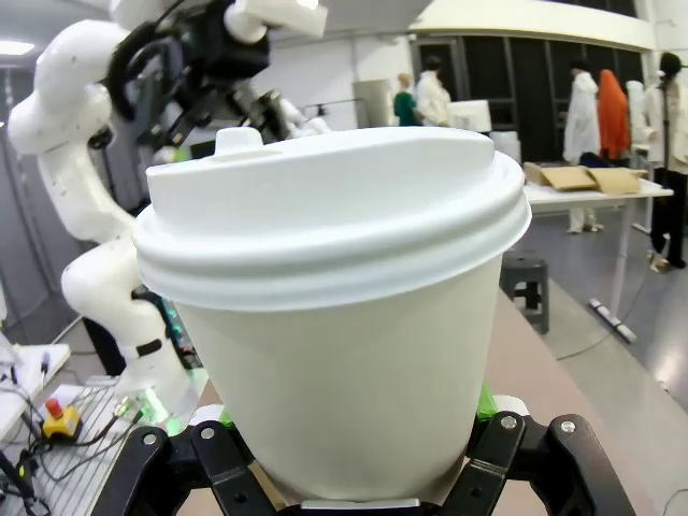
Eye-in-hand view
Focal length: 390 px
The estimated depth of point <671, 270> from the camera is 2.23 m.
Point <510, 359> appears at a camera distance of 0.60 m.
When point <32, 418> and point <400, 84> are compared by camera distance, the farther is point <400, 84>.
The picture puts point <669, 245> at a depth of 2.24 m.
Point <510, 359> and point <569, 34> are 6.58 m apart.
Along the camera's viewing axis, point <569, 34> is 4.73 m out.
